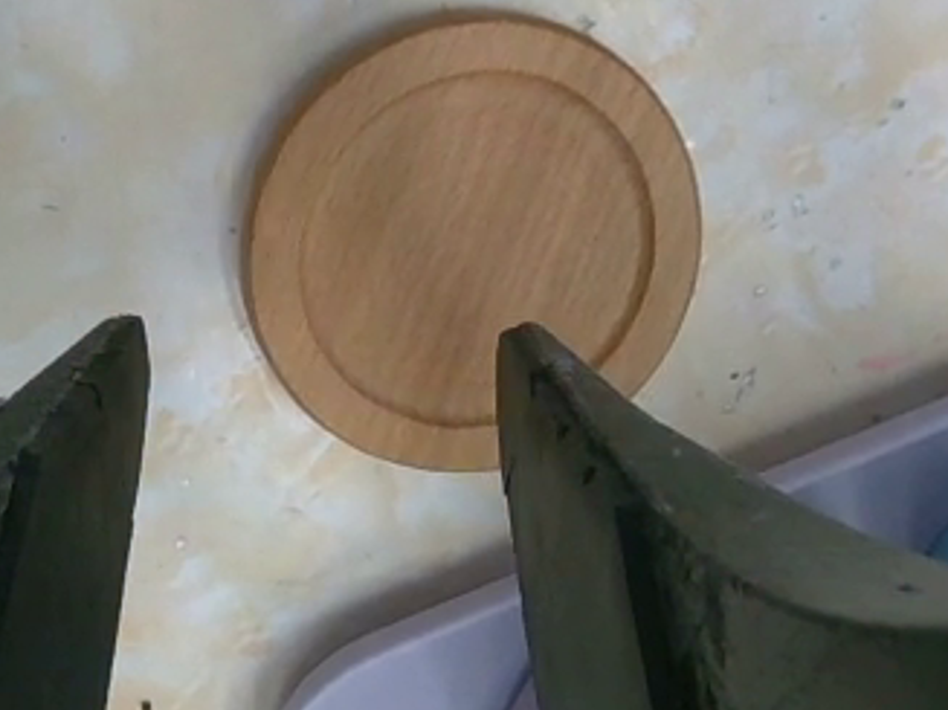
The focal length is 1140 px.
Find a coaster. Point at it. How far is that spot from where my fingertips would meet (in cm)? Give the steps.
Where the fingertips would meet: pixel (323, 353), depth ≈ 14.9 cm
Coaster: pixel (485, 178), depth ≈ 21.2 cm
Ahead = object depth − fingertip depth = 21.2 − 14.9 = 6.3 cm
Right of the fingertips ≈ 3.1 cm
Down from the fingertips ≈ -2.5 cm
Straight-line distance = √(ahead² + right² + down²) = √(6.3² + 3.1² + (-2.5)²) = 7.5 cm
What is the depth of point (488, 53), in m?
0.205
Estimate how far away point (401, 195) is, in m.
0.210
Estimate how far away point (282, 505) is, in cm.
22.7
